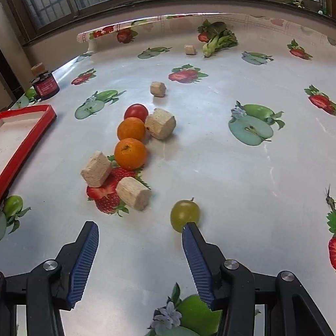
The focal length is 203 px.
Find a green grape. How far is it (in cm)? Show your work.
Position in the image: (184, 214)
Endpoints: (170, 221), (198, 206)
Size in pixels = sqrt((198 - 170)**2 + (221 - 206)**2) = 32 px
Actual size ~ 2.6 cm
Depth = focal length * actual size / size in pixels = 203 * 2.6 / 32 = 16.5 cm
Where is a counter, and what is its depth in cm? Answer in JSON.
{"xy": [248, 178], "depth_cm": 18.3}
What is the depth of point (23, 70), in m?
1.594
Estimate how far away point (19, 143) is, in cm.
33.2
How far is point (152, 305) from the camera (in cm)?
13.6
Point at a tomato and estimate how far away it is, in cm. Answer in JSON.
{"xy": [136, 113], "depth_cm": 25.2}
